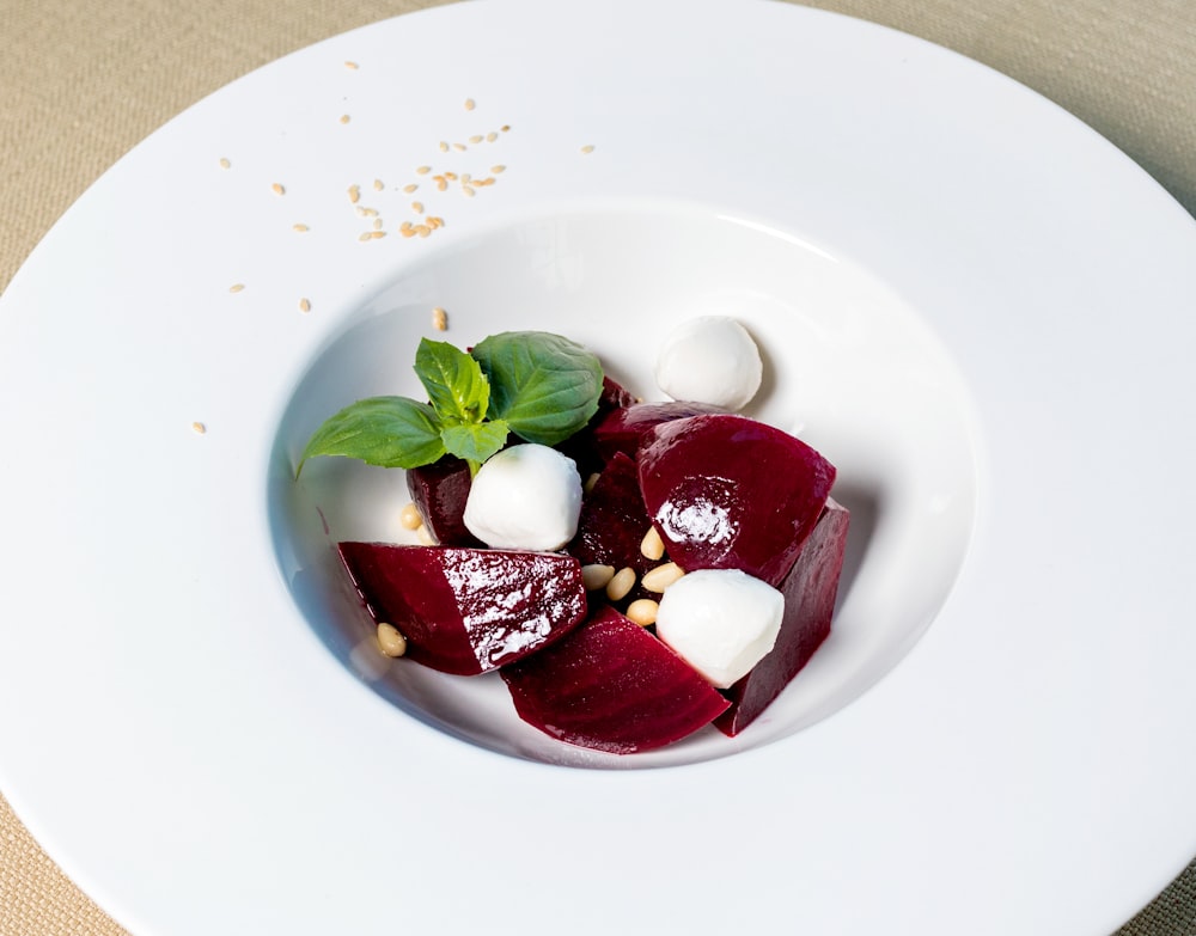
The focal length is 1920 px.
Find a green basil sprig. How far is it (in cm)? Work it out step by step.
Location: (470, 403)
Edge pixels: (303, 451), (599, 367)
Apparent size = √((599 − 303)² + (451 − 367)²) = 308 px
True size ≈ 5.6 cm
Depth = focal length × true size ÷ apparent size = 1920 × 5.6 ÷ 308 = 34.9 cm
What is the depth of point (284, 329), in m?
0.36
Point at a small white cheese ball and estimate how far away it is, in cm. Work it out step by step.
Location: (720, 622)
Edge pixels: (657, 615), (780, 628)
Apparent size = √((780 − 657)² + (628 − 615)²) = 124 px
True size ≈ 2.1 cm
Depth = focal length × true size ÷ apparent size = 1920 × 2.1 ÷ 124 = 32.5 cm
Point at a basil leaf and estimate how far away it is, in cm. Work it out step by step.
Location: (379, 434)
Edge pixels: (307, 441), (439, 430)
Apparent size = √((439 − 307)² + (441 − 430)²) = 132 px
True size ≈ 2.4 cm
Depth = focal length × true size ÷ apparent size = 1920 × 2.4 ÷ 132 = 34.9 cm
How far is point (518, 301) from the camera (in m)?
0.40
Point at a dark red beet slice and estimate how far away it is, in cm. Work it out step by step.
Location: (469, 600)
Edge pixels: (354, 583), (584, 615)
Apparent size = √((584 − 354)² + (615 − 583)²) = 232 px
True size ≈ 4.1 cm
Depth = focal length × true size ÷ apparent size = 1920 × 4.1 ÷ 232 = 33.9 cm
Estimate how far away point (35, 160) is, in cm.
45.7
